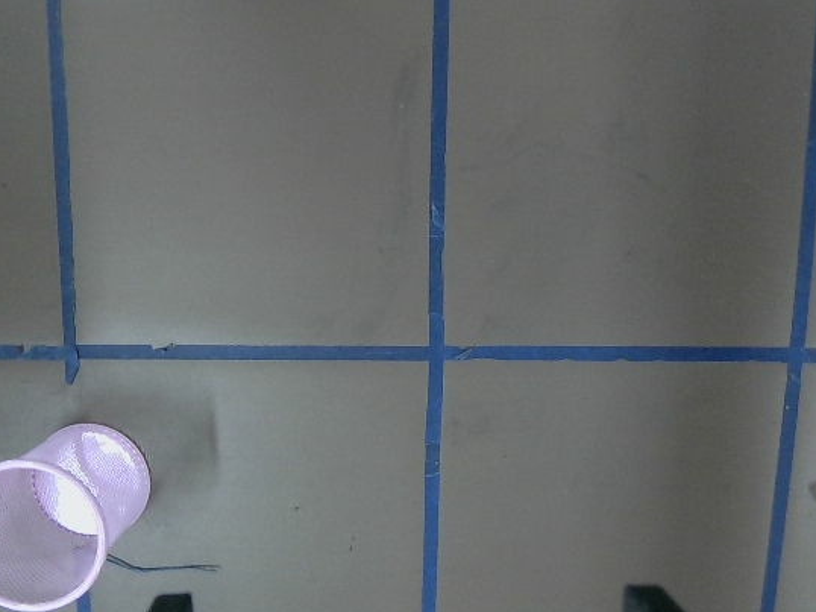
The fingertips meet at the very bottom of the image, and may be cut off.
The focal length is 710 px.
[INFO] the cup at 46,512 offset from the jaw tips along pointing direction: 32.1 cm
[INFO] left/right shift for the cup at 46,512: left by 22.5 cm
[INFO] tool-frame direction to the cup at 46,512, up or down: down
